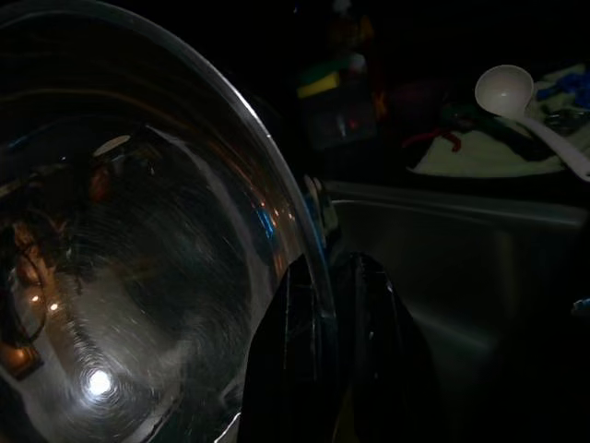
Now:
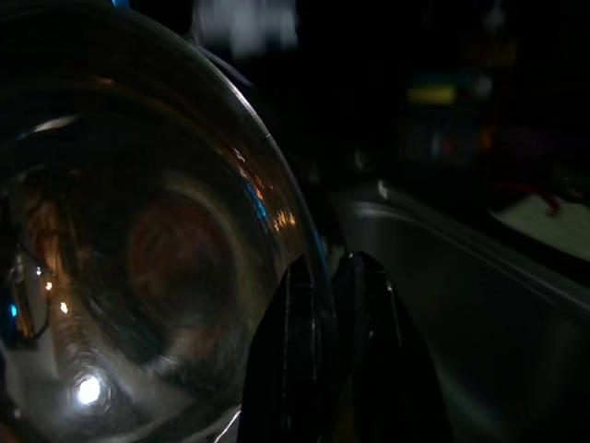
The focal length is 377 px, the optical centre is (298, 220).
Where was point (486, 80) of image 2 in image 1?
[358, 56]
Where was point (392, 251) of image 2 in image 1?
[344, 235]
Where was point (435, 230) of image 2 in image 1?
[371, 201]
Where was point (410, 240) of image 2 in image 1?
[355, 219]
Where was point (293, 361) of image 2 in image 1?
on the gripper
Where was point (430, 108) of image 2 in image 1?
[322, 98]
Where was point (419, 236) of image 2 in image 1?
[361, 212]
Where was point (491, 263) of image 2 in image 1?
[427, 210]
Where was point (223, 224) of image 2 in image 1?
moved
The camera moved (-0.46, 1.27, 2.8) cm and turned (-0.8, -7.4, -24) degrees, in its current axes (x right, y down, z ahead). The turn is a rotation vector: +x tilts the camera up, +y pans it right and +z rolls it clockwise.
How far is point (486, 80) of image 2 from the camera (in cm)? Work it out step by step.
Same point in image 1: (358, 56)
Lens distortion: small
Corrected for the turn = (358, 56) rotated by (0.8, 7.4, 24) degrees = (475, 94)
Parallax in y = 94 − 80 = 14 px
Pixels from centre = 94 − 220 = -126 px
Depth = (focal length × move down − pixels from centre × move ahead) ÷ parallax = (377 × 1.27 − (-126) × 2.8) ÷ 14 = (478.79 − (-352.8)) ÷ 14 = 831.59 ÷ 14 = 59.4 cm
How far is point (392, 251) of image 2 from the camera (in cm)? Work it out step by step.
Same point in image 1: (344, 235)
Lens distortion: small
Corrected for the turn = (344, 235) rotated by (0.8, 7.4, 24) degrees = (384, 258)
Parallax in x = 384 − 392 = -8 px, too small to triangulate
Depth by eye ≈ 52.7 cm
